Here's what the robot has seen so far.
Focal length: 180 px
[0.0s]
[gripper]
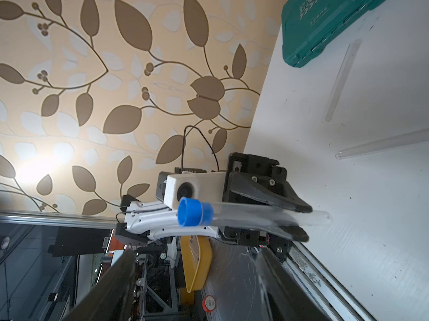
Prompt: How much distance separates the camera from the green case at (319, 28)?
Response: Approx. 15.2 inches

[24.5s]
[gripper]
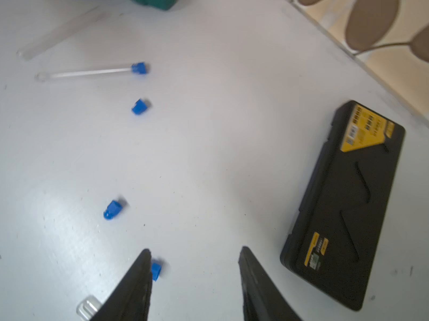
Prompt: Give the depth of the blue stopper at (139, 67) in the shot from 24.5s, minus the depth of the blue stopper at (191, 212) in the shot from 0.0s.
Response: 7.0 inches

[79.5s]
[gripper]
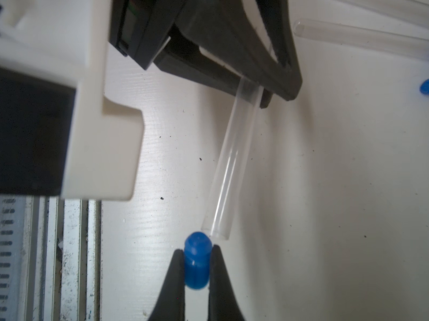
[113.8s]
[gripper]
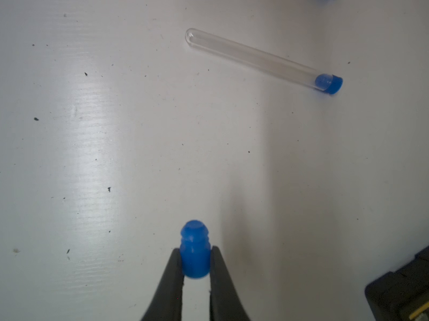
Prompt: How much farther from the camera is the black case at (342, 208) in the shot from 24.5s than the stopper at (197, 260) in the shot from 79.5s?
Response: 6.0 inches

